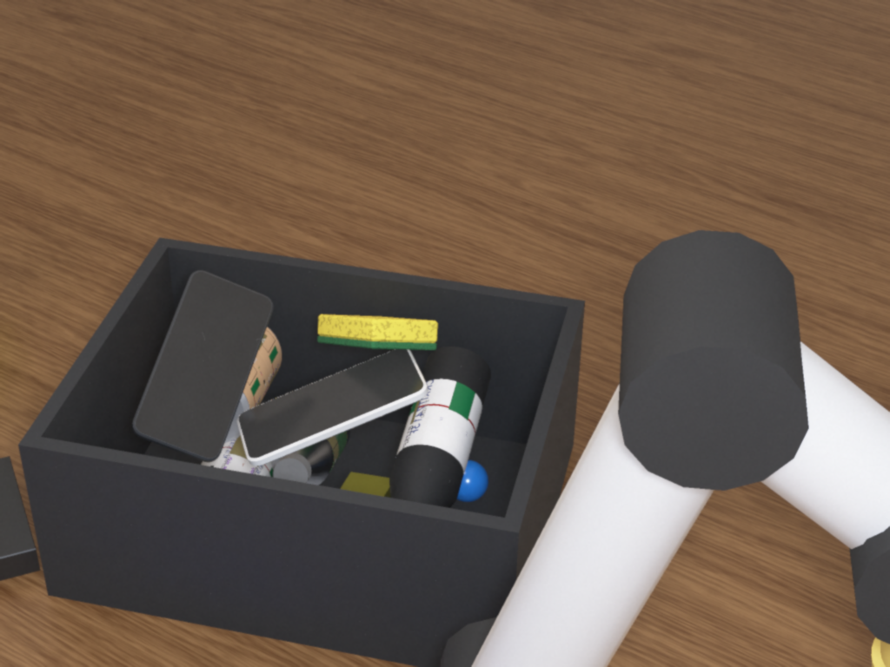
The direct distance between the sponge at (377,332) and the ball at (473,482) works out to 18 cm.
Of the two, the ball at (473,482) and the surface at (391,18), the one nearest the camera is the ball at (473,482).
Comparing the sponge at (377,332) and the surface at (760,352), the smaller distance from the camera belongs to the surface at (760,352).
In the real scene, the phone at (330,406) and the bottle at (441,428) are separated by 10 cm, point to point.
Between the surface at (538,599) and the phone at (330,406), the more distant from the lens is the phone at (330,406).
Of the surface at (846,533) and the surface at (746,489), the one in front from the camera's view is the surface at (846,533).
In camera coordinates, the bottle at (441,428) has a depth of 137 cm.
